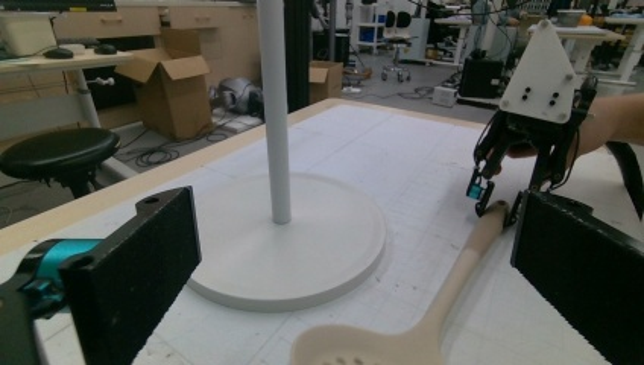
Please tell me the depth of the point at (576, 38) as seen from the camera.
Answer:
Estimated at 96.9 in.
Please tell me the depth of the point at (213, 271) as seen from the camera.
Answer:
Estimated at 10.6 in.
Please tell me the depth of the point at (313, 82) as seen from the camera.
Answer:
Estimated at 99.8 in.
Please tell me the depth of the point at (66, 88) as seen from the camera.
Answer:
Estimated at 65.6 in.
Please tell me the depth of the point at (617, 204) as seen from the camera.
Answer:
Estimated at 15.5 in.
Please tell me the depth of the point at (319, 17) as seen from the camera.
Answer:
Estimated at 123.2 in.
